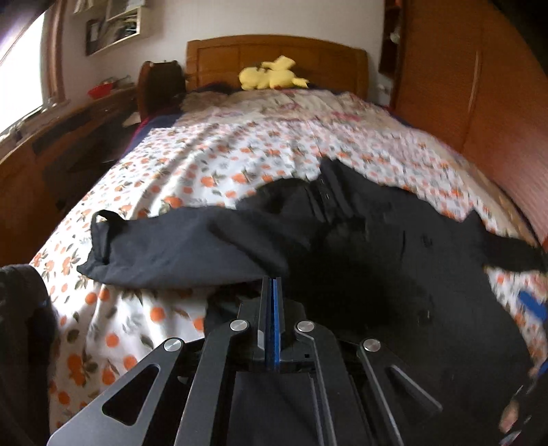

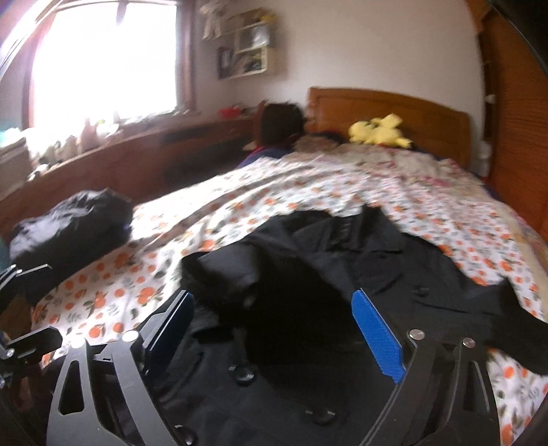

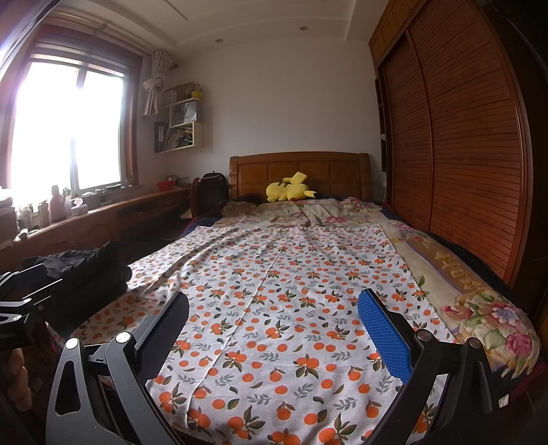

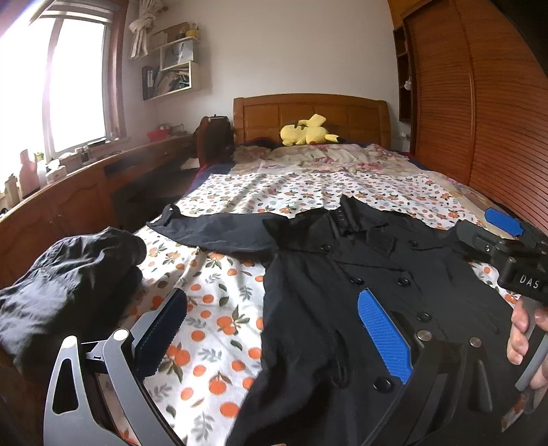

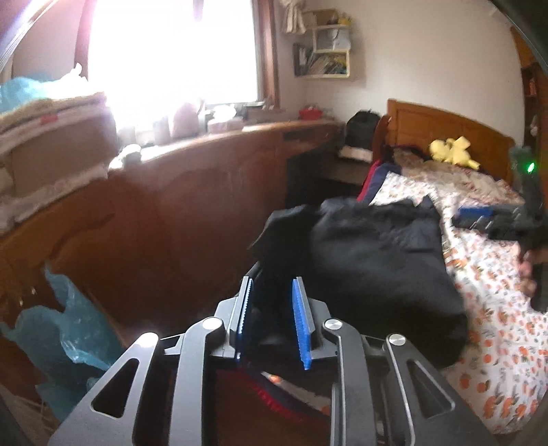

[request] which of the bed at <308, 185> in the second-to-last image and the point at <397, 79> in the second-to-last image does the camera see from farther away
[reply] the point at <397, 79> in the second-to-last image
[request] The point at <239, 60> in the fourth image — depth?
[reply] approximately 1.540 m
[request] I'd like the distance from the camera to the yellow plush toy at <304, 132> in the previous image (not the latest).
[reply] approximately 1.599 m
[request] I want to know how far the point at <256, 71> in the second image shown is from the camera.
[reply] approximately 1.559 m
